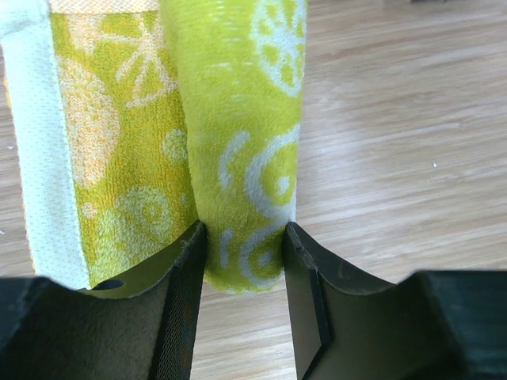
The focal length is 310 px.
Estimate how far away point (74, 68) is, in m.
0.132
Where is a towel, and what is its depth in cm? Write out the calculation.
Pixel: (157, 119)
Edge pixels: (18, 146), (296, 146)
Size in the image = 296 - 18 = 278 px
Real size ≈ 12.5 cm
Depth = focal length * real size / size in the image = 310 * 12.5 / 278 = 13.9 cm
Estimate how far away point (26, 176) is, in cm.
14.3
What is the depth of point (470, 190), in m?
0.165
